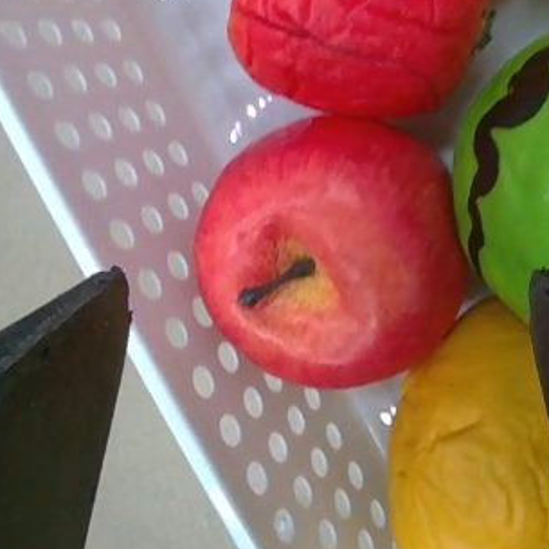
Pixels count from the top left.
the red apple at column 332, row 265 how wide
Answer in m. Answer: 0.068 m
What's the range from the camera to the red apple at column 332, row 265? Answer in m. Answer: 0.194 m
